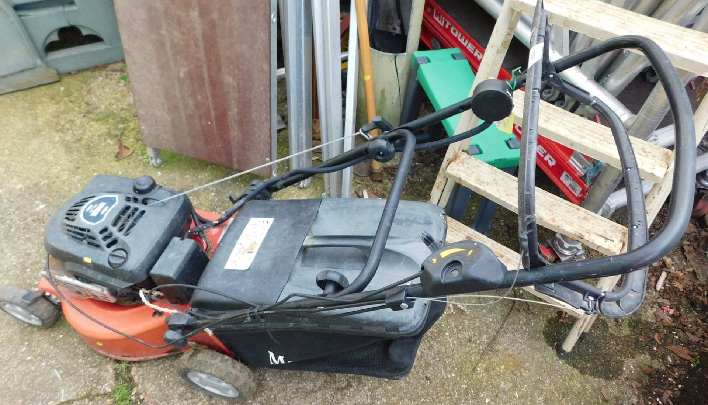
1. I'm trying to tell which is farther from the camera, the ladder rung at pixel (544, 205) or pixel (684, 323).
A. pixel (684, 323)
B. the ladder rung at pixel (544, 205)
A.
2. I'm trying to tell which is farther from the camera, pixel (458, 23) or the black engine cover.
A. pixel (458, 23)
B. the black engine cover
A.
3. Give me the range from the camera to pixel (164, 49).
A. 1.43 metres
B. 6.19 metres
C. 12.89 metres
D. 2.98 metres
A.
4. How far away from the viewer does pixel (4, 262) sit?
A. 5.97 metres
B. 12.24 metres
C. 1.42 metres
D. 2.91 metres
C.
